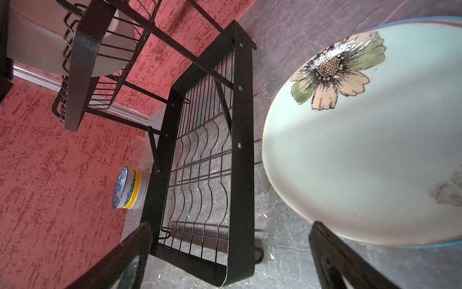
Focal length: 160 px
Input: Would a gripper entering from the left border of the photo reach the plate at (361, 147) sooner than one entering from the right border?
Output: no
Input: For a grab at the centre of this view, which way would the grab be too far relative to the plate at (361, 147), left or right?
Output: left
